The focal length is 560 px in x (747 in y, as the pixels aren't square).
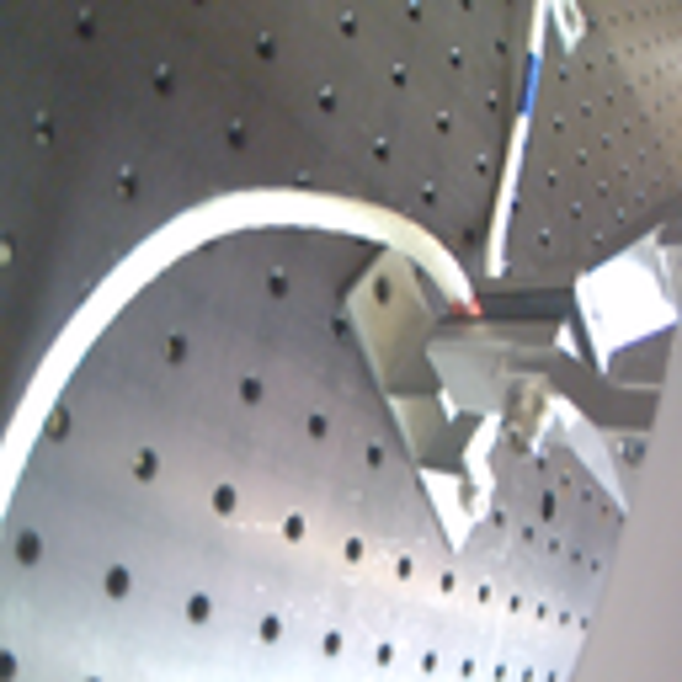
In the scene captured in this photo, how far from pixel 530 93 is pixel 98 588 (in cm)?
19.2

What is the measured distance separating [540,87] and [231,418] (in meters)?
0.192

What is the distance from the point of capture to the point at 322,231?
17.1 cm

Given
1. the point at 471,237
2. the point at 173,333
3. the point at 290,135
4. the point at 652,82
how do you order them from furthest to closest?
the point at 652,82
the point at 471,237
the point at 290,135
the point at 173,333

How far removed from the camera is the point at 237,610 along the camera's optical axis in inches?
5.95

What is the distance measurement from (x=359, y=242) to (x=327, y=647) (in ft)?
0.331

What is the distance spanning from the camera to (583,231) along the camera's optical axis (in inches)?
10.50

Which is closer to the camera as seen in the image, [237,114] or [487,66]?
[237,114]

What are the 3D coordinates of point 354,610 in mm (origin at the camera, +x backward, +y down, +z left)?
(-176, 67, -6)

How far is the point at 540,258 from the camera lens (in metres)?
0.242

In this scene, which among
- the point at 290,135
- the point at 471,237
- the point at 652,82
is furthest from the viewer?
the point at 652,82

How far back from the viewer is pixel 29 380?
0.395ft

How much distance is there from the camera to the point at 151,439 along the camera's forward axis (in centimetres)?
13.8

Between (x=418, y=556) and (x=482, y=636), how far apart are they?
51mm

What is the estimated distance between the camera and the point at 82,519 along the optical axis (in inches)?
5.00

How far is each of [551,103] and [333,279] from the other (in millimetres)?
152

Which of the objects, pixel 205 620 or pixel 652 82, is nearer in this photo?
pixel 205 620

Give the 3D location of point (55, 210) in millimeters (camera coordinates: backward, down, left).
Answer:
(-125, -24, 69)

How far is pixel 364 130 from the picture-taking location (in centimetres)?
18.2

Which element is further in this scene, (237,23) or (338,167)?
(338,167)

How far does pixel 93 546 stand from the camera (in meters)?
0.128

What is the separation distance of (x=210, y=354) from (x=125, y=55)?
6.5 centimetres

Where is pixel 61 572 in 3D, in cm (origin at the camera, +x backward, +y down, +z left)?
(-12.3, 4.3, 6.8)
